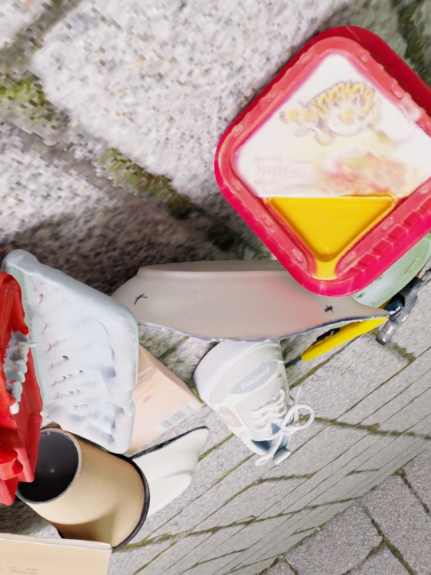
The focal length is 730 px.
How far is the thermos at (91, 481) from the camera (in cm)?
62.9
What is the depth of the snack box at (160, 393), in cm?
61.9
